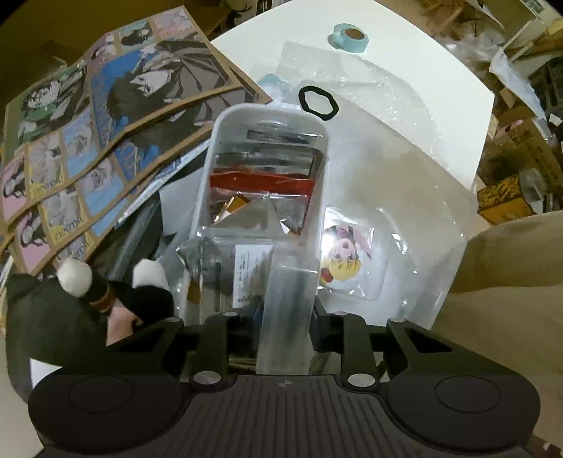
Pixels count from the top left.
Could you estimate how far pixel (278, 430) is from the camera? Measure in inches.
approx. 1.7 inches
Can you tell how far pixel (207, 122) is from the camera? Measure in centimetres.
approx. 19.7 centimetres
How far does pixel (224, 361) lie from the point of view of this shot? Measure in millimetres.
approx. 67 millimetres
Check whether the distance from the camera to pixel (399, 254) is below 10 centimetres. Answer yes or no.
no
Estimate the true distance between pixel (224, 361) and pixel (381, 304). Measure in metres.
approx. 0.189 metres
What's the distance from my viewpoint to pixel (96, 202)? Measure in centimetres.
approx. 18.3 centimetres
